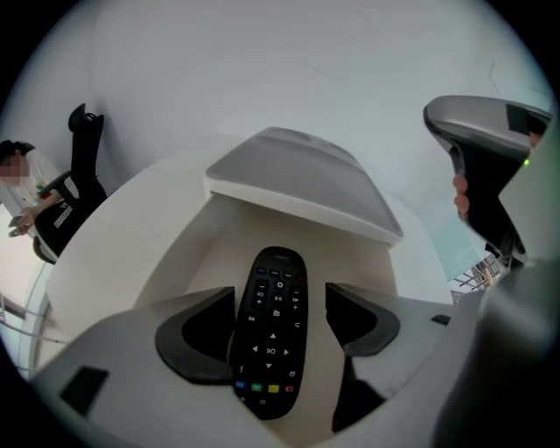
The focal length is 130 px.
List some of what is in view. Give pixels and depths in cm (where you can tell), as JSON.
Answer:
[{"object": "black remote control", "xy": [269, 332]}, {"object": "grey tray", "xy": [297, 179], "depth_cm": 11.8}, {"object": "black chair", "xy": [82, 148]}]

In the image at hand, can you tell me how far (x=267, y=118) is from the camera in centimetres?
33.9

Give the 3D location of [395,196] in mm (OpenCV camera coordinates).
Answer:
(433, -102, 402)

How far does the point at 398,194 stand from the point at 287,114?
47.7 centimetres

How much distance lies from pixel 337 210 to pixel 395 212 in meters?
0.39

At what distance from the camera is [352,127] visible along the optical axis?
30.3 cm

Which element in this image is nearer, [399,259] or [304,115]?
[399,259]

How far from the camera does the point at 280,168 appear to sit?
0.13 m

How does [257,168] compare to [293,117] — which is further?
[293,117]

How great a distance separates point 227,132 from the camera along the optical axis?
0.39 metres

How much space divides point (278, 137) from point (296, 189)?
6.10 inches

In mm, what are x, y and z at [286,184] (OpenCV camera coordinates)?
(5, -33, 109)

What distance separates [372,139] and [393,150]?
79mm

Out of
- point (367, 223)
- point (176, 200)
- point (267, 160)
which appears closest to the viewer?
point (367, 223)

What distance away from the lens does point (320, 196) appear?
0.354 ft

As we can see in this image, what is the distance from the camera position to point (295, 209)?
0.10m

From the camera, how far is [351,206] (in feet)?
0.36

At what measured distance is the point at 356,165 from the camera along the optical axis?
0.20 metres
